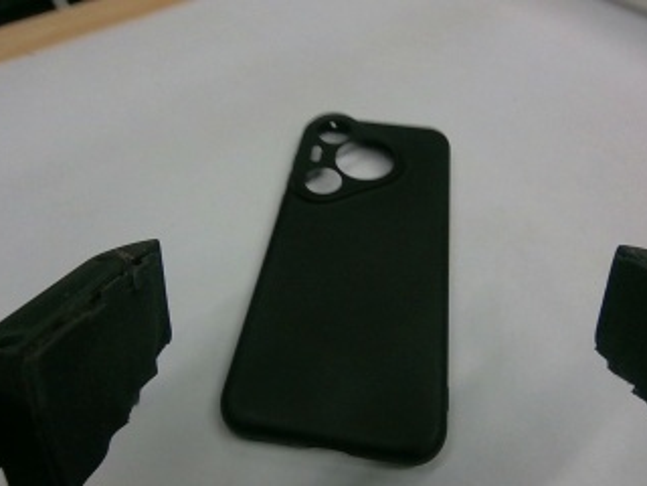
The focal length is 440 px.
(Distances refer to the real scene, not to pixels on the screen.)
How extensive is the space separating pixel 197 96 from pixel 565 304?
22.9cm

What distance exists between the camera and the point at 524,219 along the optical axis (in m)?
0.204

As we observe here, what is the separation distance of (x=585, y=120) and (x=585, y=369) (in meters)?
0.155

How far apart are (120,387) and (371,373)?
9.7cm

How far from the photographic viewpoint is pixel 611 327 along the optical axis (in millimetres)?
83

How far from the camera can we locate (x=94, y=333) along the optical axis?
0.067 metres

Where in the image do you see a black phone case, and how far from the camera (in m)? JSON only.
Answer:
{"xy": [348, 294], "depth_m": 0.172}

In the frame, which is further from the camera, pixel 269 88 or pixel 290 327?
pixel 269 88

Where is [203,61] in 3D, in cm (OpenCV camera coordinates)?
(-7.9, -11.9, 29.0)

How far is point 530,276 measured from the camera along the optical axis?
0.185 meters

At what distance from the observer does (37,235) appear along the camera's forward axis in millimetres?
208

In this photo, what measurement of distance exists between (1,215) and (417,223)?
0.198 metres

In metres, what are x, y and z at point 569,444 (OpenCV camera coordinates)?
(0.084, 0.069, 0.145)

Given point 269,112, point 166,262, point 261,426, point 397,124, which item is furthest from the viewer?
point 269,112

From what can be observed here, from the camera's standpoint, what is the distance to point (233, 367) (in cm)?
15.7

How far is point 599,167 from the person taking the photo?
0.223 m

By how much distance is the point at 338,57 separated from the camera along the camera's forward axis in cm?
28.9

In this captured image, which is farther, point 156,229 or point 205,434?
point 156,229
